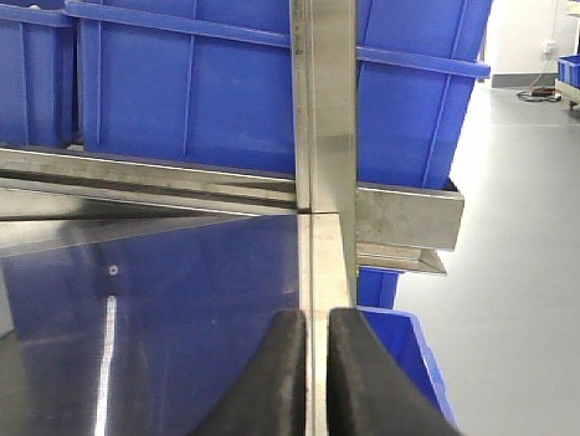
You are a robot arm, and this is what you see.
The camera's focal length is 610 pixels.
Need depth of pixel <426, 45> from the camera.
(a) 26.8 inches (b) 45.3 inches
a
Depth estimate for pixel <332, 362>, please.
(a) 3.8 inches (b) 10.6 inches (c) 6.4 inches
a
Estimate the camera's range to pixel <321, 170>.
(a) 12.0 inches (b) 25.1 inches (c) 52.5 inches
b
Is pixel <255, 87> less than 12 inches away from where the picture was taken?
(a) Yes (b) No
b
Guess how far pixel <27, 352> is from the lens.
(a) 17.2 inches (b) 8.3 inches (c) 1.9 inches (d) 4.0 inches
a
Would you say pixel <399, 190> or pixel <124, 354> is farther from the camera?
(a) pixel <399, 190> (b) pixel <124, 354>
a
How far does pixel <255, 87> sit from pixel <426, 45>?
(a) 5.0 inches (b) 7.8 inches
b
